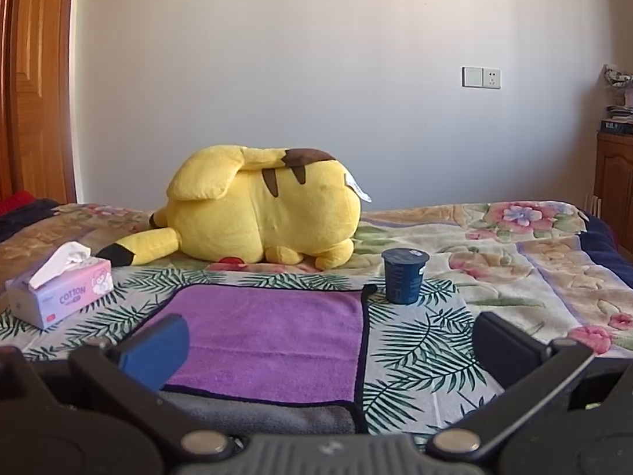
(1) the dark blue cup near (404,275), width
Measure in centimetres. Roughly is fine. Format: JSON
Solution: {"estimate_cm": 5}
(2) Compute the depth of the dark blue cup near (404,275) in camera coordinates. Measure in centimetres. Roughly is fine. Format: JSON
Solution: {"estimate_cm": 58}
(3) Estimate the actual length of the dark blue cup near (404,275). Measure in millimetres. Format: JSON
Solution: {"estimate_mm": 80}
